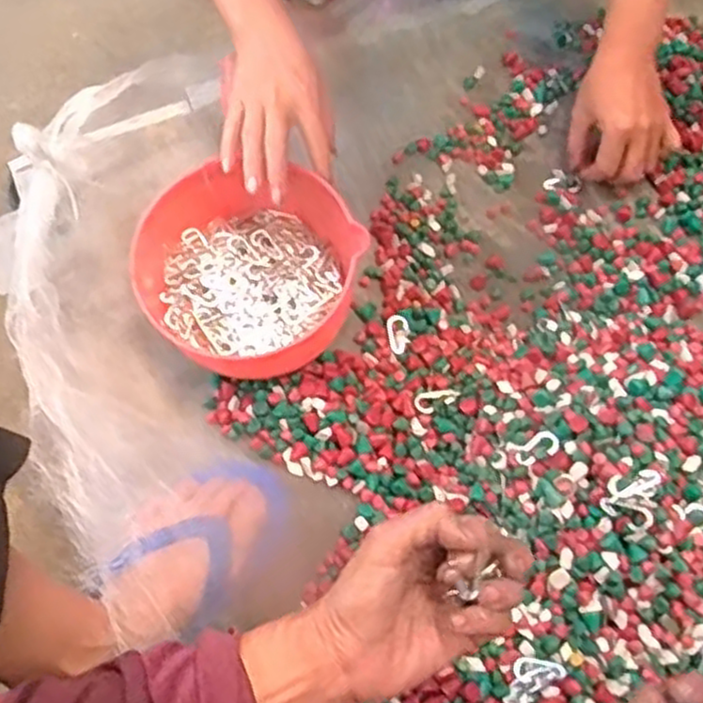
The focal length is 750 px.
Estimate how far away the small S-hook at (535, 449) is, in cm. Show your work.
Edge pixels: (522, 464), (555, 435)
Real size ≈ 3.5 cm
Size in the image = √((555 − 522)² + (464 − 435)²) = 44 px
Depth = focal length × real size ÷ size in the image = 750 × 3.5 ÷ 44 = 59.7 cm
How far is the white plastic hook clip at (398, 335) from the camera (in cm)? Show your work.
Edge pixels: (395, 314), (402, 354)
Real size ≈ 3.7 cm
Size in the image = √((402 − 395)² + (354 − 314)²) = 41 px
Depth = focal length × real size ÷ size in the image = 750 × 3.7 ÷ 41 = 67.7 cm
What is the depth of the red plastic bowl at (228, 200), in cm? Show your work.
Edge pixels: (130, 249), (367, 249)
Real size ≈ 20.8 cm
Size in the image = 367 − 130 = 237 px
Depth = focal length × real size ÷ size in the image = 750 × 20.8 ÷ 237 = 65.8 cm
